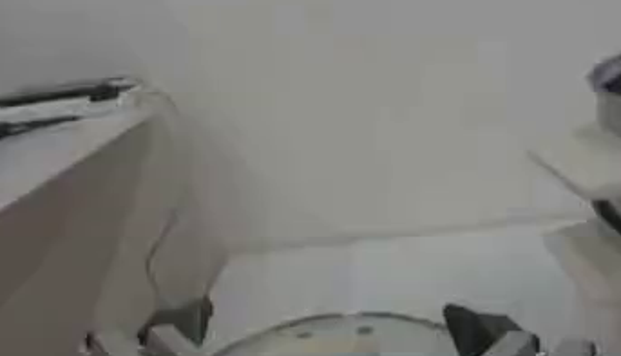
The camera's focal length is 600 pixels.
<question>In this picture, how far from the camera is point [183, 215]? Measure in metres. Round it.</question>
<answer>approximately 0.75 m</answer>
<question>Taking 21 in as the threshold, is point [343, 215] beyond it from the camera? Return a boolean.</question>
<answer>true</answer>
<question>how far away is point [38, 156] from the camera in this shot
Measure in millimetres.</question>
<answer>approximately 502 mm</answer>
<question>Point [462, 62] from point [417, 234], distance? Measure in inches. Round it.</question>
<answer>approximately 8 in</answer>
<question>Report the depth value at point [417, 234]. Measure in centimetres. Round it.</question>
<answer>approximately 71 cm</answer>
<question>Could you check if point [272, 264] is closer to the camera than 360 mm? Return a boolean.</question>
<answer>false</answer>
